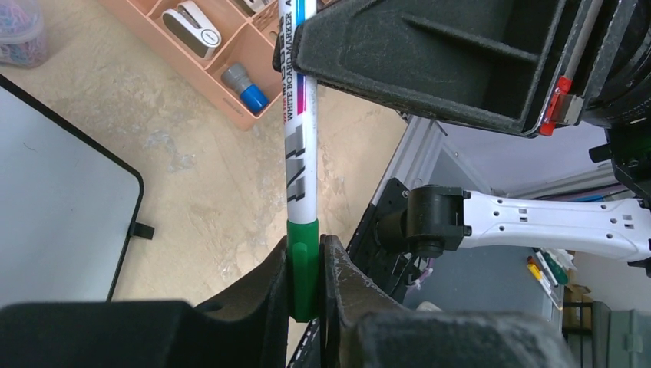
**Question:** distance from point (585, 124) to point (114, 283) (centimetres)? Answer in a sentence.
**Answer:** The straight-line distance between point (585, 124) and point (114, 283) is 70.2 cm.

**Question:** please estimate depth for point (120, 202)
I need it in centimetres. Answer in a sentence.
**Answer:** Looking through the camera, point (120, 202) is about 29.4 cm away.

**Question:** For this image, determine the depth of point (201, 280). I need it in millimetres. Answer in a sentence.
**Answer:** In camera coordinates, point (201, 280) has a depth of 362 mm.

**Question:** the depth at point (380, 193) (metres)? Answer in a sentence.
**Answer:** The depth of point (380, 193) is 0.547 m.

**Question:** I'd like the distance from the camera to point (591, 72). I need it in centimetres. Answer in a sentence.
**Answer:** The distance between the lens and point (591, 72) is 10.5 cm.

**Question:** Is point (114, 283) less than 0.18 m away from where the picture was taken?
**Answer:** No

